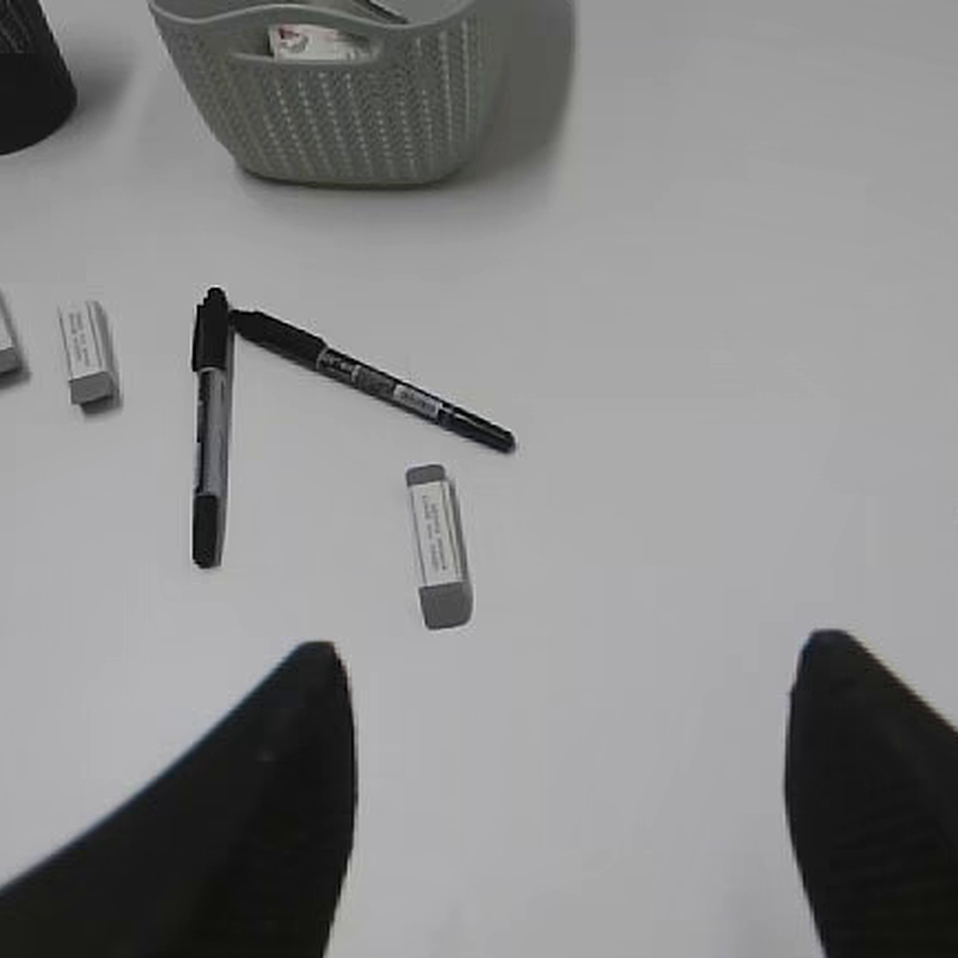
For a straight-on approach to the basket at [397, 111], what lateral and vertical repositioning does the gripper need first? (in inches) Answer in a sentence. The alignment correction needed for the basket at [397, 111] in the gripper's own frame is 2.8 inches to the left and 1.1 inches up.
The black pen at [255, 326] — depth? (in inches) Answer in a sentence. The black pen at [255, 326] sits 18.2 inches from the camera.
Find: distance between gripper tips and the eraser at [445, 591]. (in inches) Answer in a sentence. The eraser at [445, 591] sits 10.4 inches from the gripper's fingertips.
Where is the black pen at [255, 326] left-right relative to the gripper fingers, and how far? (in inches) Answer in a sentence. Relative to the jaws, the side-to-side position of the black pen at [255, 326] is 5.1 inches to the left.
